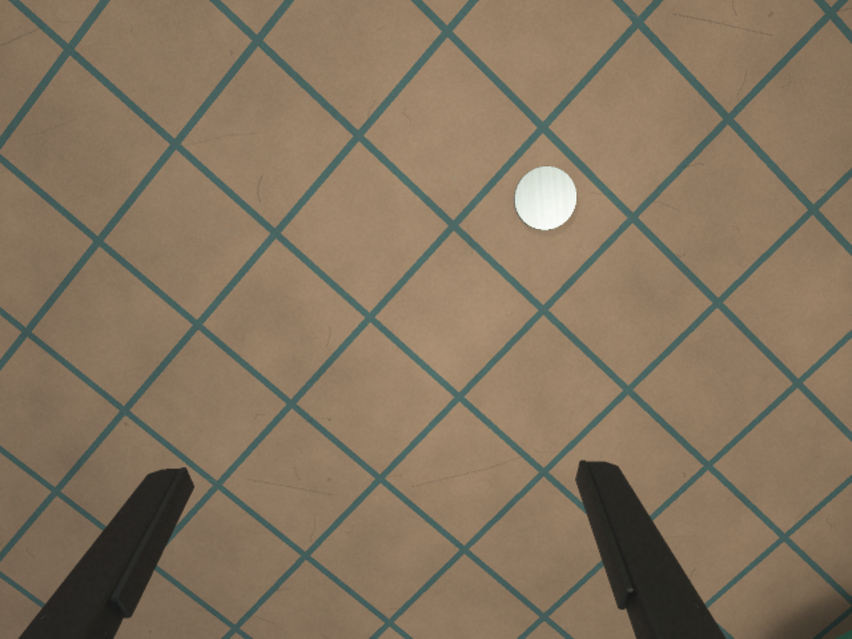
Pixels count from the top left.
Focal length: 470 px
What forward advance puts the fingertips level with the coin at x=545, y=197? (Unit: centimeters)
Answer: 11 centimeters.
I'm aiming for the coin at x=545, y=197: left or right from here?
Answer: Right.
In this image, is the spot at x=495, y=326 less than 8 centimeters from the tips of the fingers? (Y/N)
Answer: N.
Advance the TCP 3.4 centimeters along its approach direction: would it remain short of the spot at x=167, y=578? (Y/N)
Answer: Y.
Need the left-right offset of the spot at x=529, y=23 wrt the fingertips. (Unit: centimeters)
Answer: Right: 5 centimeters.
From the wrist camera, does the spot at x=167, y=578 show up left or right of the gripper?
Answer: Left.
